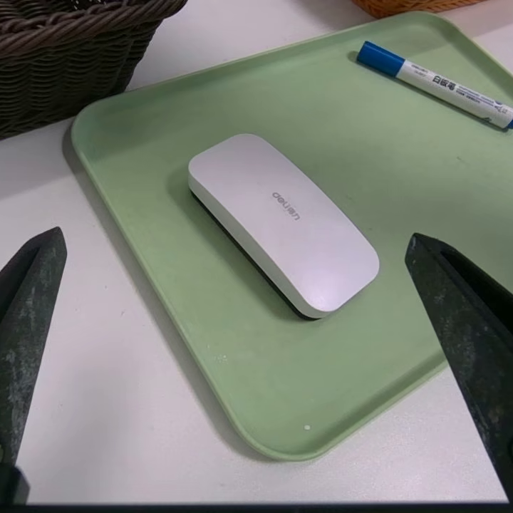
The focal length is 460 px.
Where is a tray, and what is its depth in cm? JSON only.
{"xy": [455, 213], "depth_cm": 33.1}
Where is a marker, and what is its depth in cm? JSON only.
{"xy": [438, 84], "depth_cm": 38.0}
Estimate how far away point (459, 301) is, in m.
0.098
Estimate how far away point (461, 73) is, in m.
0.413
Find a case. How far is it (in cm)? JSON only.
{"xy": [283, 220], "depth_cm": 27.0}
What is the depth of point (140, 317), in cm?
26.6
